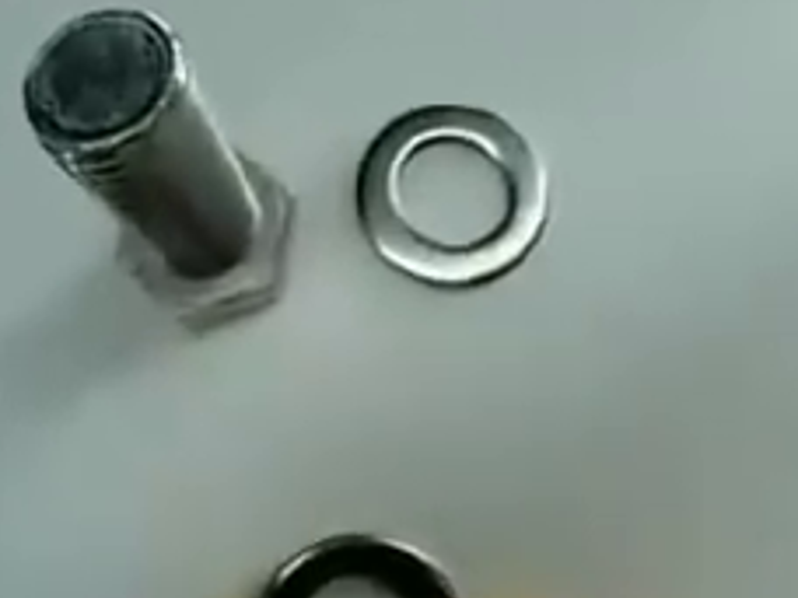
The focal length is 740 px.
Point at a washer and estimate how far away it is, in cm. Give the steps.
Position in the image: (446, 124)
Edge pixels: (358, 195), (547, 195)
Size in pixels = 547 - 358 = 189 px
True size: about 3.7 cm
Distance = focal length * true size / size in pixels = 740 * 3.7 / 189 = 14.5 cm
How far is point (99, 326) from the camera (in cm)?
14.1
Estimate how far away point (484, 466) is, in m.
0.134
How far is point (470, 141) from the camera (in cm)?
14.5
